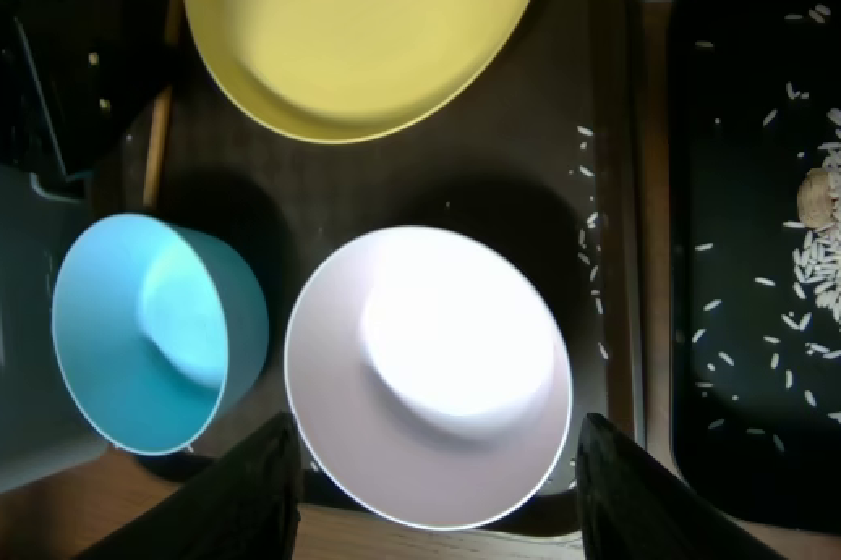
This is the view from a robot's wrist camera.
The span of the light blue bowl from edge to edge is 11.6 centimetres.
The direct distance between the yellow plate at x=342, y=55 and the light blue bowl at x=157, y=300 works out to 17.6 centimetres.
